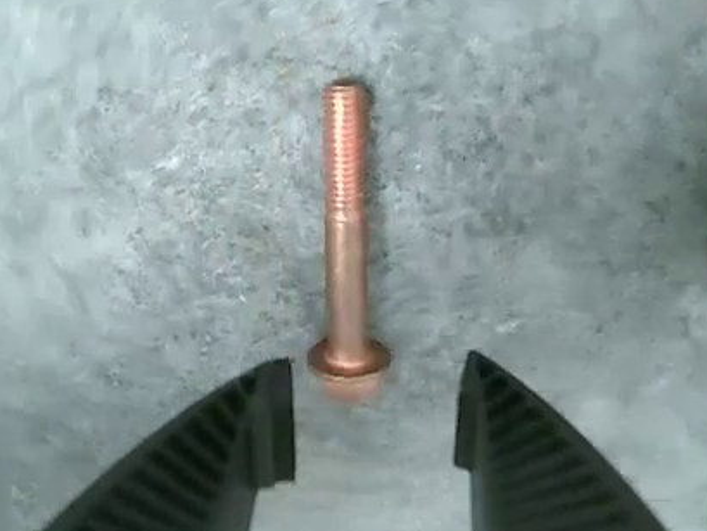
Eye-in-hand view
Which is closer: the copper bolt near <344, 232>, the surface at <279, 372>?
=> The surface at <279, 372>.
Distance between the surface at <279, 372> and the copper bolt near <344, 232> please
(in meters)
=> 0.066 meters.
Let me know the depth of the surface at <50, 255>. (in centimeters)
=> 18.6 centimeters.
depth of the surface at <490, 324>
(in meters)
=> 0.197 meters.
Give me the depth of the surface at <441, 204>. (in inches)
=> 7.2 inches.
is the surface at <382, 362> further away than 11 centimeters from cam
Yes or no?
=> Yes.
